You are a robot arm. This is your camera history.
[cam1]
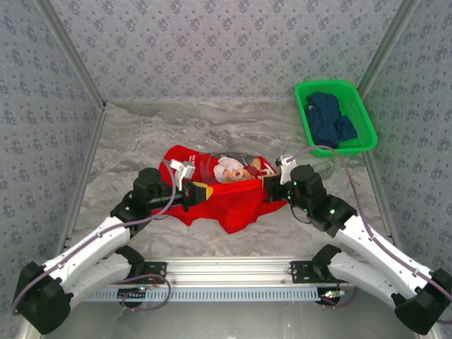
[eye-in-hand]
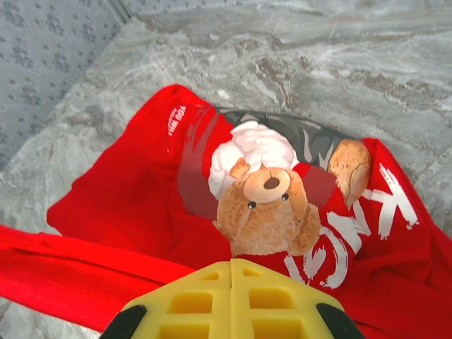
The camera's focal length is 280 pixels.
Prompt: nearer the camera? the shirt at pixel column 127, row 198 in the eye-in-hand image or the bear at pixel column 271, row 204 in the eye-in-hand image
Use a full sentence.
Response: Of the shirt at pixel column 127, row 198 in the eye-in-hand image and the bear at pixel column 271, row 204 in the eye-in-hand image, nearest the camera position is the bear.

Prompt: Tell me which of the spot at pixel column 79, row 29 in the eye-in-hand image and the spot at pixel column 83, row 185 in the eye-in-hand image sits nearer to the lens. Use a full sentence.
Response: Weighing the spot at pixel column 79, row 29 in the eye-in-hand image against the spot at pixel column 83, row 185 in the eye-in-hand image for camera distance, the nearer is the spot at pixel column 83, row 185 in the eye-in-hand image.

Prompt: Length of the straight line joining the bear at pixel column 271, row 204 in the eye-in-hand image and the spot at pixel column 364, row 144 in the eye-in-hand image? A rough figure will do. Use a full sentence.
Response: The actual distance between the bear at pixel column 271, row 204 in the eye-in-hand image and the spot at pixel column 364, row 144 in the eye-in-hand image is close to 11 cm.

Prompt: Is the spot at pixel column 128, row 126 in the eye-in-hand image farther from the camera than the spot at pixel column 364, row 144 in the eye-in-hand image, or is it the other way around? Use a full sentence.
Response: Of the spot at pixel column 128, row 126 in the eye-in-hand image and the spot at pixel column 364, row 144 in the eye-in-hand image, the camera is farther from the spot at pixel column 128, row 126 in the eye-in-hand image.

